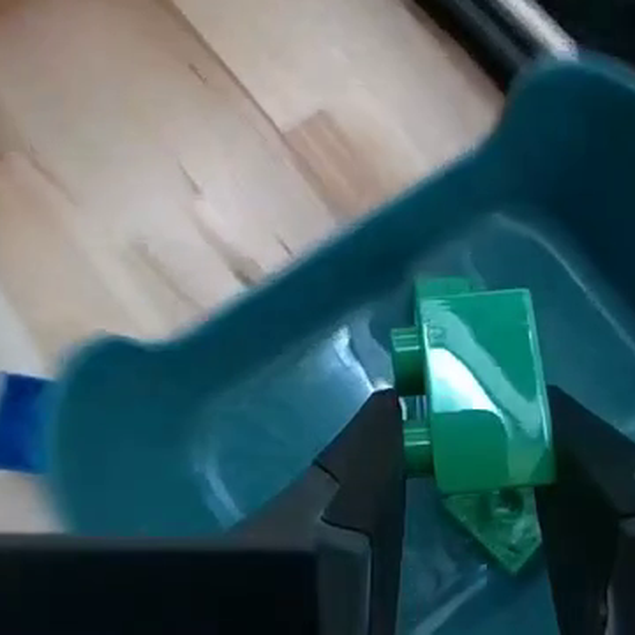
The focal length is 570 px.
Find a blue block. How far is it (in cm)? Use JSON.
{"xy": [13, 431], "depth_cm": 18.7}
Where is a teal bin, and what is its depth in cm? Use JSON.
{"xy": [590, 212], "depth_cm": 21.5}
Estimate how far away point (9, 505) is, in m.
0.200
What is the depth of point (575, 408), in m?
0.090
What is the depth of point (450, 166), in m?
0.190
